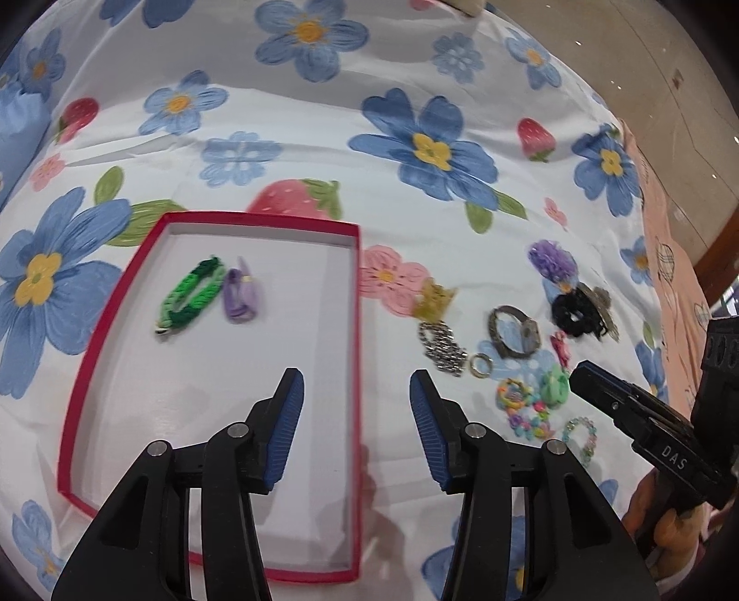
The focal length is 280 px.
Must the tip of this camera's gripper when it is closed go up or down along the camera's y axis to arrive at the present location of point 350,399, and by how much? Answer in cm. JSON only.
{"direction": "down", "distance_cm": 3.3}

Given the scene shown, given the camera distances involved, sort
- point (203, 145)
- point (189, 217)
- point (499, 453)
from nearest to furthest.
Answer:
point (499, 453), point (189, 217), point (203, 145)

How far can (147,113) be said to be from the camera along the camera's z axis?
11.02 inches

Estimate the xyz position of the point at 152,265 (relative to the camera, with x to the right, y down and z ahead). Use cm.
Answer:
(-20.0, -3.9, 22.7)

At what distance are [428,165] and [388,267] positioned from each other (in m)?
0.238

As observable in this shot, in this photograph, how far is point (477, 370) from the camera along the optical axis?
235 millimetres

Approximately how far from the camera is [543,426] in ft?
0.691

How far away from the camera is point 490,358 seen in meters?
0.244

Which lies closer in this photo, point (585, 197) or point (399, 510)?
point (399, 510)

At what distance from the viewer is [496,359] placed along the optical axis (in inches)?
9.72

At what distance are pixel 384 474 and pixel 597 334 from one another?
0.371m

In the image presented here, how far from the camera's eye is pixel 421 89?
0.391 m

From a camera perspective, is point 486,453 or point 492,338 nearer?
point 486,453

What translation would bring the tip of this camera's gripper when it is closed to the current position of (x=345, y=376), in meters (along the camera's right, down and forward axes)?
(-0.008, 0.018, 0.077)

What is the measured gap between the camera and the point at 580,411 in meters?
0.228

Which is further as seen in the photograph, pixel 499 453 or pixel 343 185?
pixel 343 185

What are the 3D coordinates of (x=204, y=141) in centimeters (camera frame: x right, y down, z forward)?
(-21.0, -22.5, 30.7)

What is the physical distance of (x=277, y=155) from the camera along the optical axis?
0.334m

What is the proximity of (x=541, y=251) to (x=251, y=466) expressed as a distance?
0.438 metres

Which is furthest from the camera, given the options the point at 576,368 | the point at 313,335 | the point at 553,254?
the point at 553,254

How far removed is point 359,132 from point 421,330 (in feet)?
1.089

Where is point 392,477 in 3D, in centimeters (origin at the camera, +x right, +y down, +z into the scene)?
(2.4, 11.7, 16.7)

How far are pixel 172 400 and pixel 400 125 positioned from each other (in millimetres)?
497

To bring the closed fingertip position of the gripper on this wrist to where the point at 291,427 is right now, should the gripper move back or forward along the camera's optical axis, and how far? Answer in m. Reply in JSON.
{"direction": "back", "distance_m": 0.038}

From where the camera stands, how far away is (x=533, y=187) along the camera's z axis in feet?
1.602

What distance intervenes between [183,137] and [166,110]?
80 mm

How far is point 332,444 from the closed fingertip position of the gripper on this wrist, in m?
0.076
